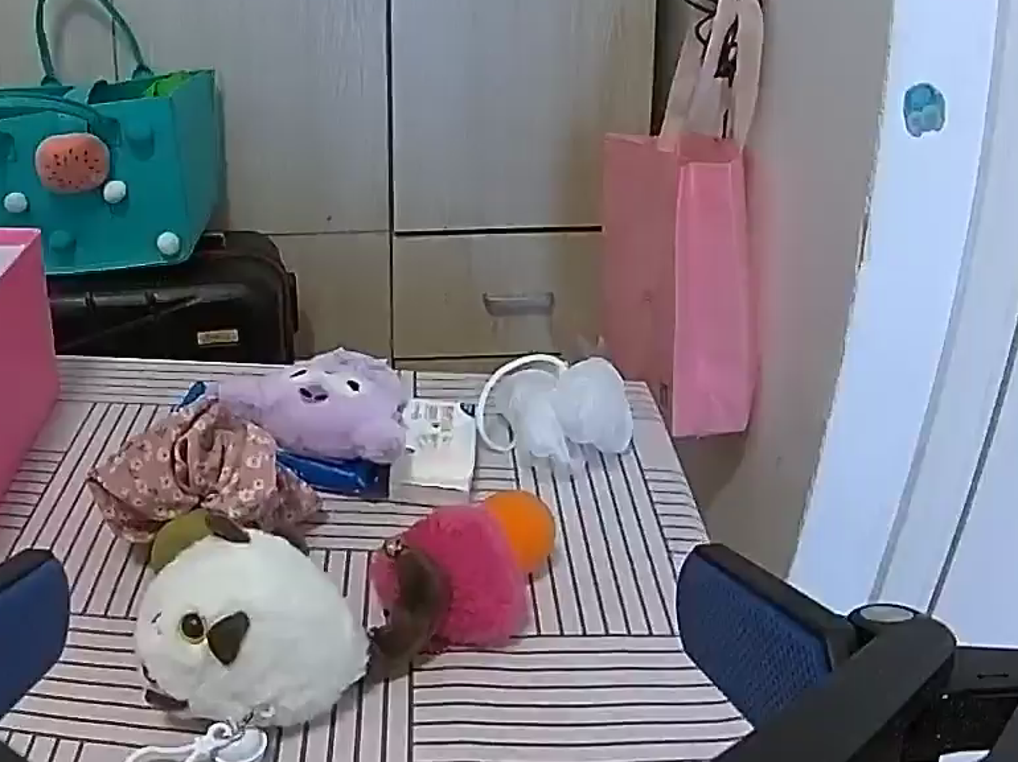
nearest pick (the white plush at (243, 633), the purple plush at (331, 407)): white plush
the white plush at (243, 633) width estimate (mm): 80
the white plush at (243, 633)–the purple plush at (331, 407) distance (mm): 179
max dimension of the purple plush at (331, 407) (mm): 95
